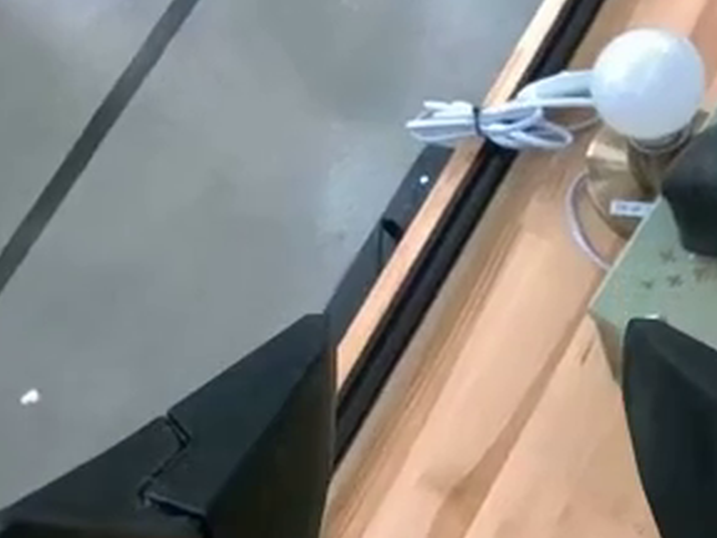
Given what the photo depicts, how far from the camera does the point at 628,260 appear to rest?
0.35 metres

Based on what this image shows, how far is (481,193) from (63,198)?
59.38 inches

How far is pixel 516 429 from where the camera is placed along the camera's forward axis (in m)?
0.50

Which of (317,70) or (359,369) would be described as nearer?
(359,369)

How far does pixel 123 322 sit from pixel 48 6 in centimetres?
95.3

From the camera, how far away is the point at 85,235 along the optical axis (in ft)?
5.88

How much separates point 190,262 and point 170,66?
50.7 centimetres

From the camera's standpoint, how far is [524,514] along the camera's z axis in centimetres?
48.3

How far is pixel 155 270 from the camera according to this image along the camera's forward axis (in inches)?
66.46

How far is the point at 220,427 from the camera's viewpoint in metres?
0.07

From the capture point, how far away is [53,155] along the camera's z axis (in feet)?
6.28

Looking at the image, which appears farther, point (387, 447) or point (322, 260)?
point (322, 260)

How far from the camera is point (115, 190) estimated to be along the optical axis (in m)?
1.80

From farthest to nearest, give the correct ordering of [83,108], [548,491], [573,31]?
[83,108], [573,31], [548,491]

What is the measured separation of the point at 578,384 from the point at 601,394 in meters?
0.01

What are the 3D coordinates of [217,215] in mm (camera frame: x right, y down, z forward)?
(-285, -111, 1671)

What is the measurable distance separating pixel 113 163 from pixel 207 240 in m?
0.35

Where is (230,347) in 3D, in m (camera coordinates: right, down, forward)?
(-0.240, 0.147, 1.559)

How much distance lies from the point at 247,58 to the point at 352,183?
436 millimetres

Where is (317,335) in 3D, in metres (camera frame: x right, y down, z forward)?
(-0.005, 0.008, 0.100)

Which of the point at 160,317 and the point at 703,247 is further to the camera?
the point at 160,317

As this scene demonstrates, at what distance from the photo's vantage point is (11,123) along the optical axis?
2.00 meters

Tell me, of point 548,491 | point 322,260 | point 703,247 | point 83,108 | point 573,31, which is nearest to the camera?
point 703,247
